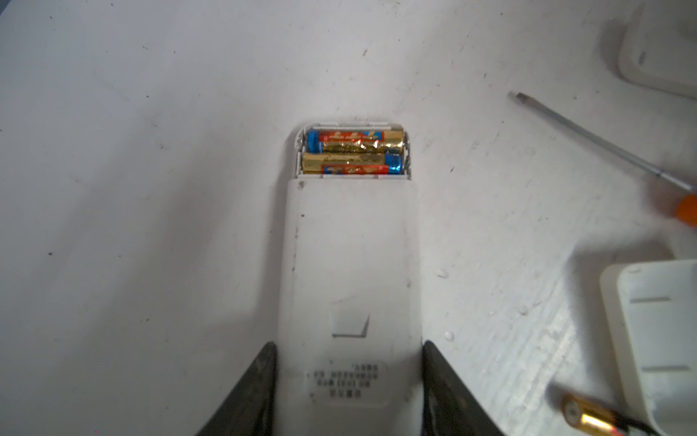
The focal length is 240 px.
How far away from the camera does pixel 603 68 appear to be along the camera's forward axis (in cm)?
10.9

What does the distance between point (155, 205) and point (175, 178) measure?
18 mm

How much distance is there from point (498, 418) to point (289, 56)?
0.18 m

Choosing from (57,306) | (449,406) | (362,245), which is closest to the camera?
(449,406)

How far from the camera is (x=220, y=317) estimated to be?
119 mm

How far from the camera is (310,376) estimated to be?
8.1 cm

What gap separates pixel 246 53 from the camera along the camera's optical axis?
138 millimetres

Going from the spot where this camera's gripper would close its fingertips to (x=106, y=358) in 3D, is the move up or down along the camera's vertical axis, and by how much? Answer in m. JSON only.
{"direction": "down", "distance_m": 0.019}

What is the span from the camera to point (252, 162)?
128 mm

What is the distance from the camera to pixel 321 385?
0.265 feet

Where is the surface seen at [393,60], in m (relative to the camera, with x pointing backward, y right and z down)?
(-0.124, 0.024, -0.072)

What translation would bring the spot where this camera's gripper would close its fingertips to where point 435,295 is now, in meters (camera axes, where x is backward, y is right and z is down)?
(-0.012, 0.039, -0.017)

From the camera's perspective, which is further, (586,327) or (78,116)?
(78,116)

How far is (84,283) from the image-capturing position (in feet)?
0.44

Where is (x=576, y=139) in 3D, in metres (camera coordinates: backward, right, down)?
(-0.106, 0.100, -0.030)

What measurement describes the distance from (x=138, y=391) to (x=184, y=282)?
53mm

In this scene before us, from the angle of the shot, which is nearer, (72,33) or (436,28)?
(436,28)

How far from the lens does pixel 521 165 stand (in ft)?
0.35

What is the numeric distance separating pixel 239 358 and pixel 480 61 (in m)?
0.17

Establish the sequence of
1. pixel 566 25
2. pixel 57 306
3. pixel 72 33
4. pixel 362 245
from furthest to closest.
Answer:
pixel 72 33 > pixel 57 306 > pixel 566 25 > pixel 362 245

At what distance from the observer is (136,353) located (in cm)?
12.3

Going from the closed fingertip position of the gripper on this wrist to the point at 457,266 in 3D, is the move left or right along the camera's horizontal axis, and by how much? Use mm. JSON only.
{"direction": "right", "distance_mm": 49}

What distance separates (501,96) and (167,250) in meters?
0.18

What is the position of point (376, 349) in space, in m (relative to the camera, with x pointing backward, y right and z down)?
(-0.083, 0.010, 0.044)

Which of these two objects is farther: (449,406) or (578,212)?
(578,212)

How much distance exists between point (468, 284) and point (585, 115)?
8.6cm

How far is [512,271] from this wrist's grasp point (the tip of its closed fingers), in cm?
7.6
